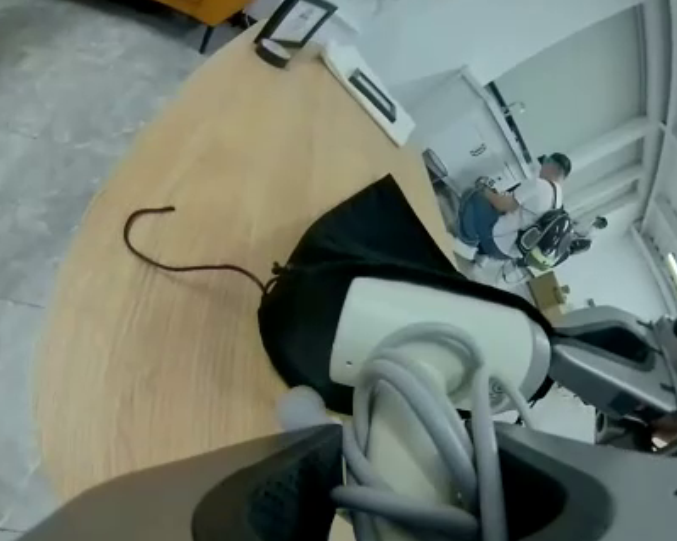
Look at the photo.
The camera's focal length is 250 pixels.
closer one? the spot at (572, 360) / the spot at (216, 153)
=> spot at (572, 360)
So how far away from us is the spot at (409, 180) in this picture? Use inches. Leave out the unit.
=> 19.6
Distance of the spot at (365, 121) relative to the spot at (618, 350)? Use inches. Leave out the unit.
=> 21.2
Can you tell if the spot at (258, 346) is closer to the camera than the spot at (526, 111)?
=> yep
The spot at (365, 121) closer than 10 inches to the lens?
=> nope
